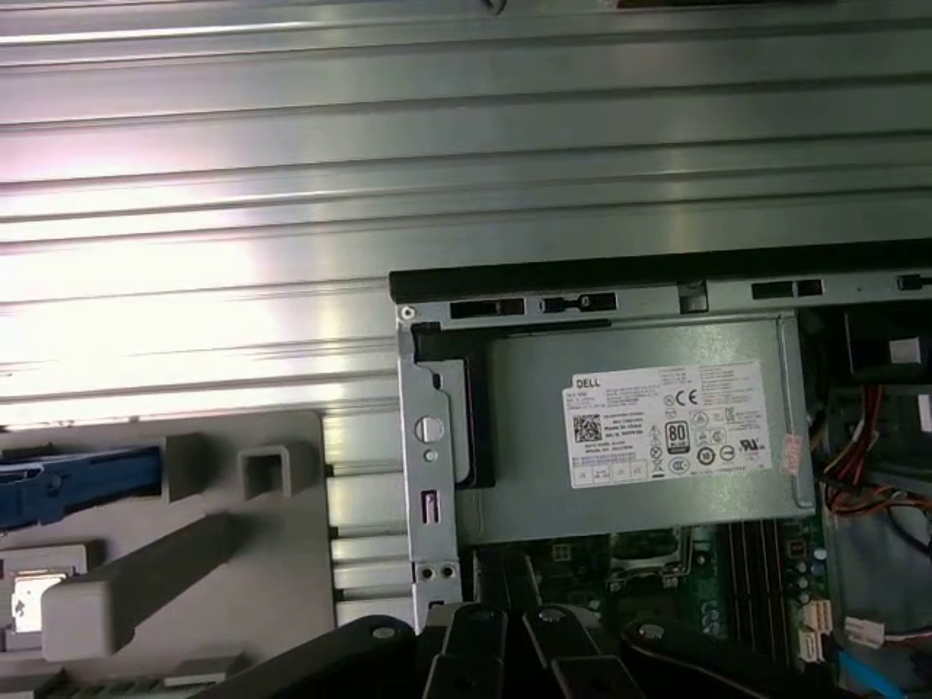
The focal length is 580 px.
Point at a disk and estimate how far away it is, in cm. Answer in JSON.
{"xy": [76, 484], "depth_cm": 25.4}
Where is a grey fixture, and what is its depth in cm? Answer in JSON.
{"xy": [220, 538], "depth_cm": 34.9}
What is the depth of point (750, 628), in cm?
34.8
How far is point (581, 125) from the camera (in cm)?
38.5
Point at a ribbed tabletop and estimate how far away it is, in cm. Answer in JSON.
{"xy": [439, 175], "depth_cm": 38.1}
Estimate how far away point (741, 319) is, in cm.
21.9
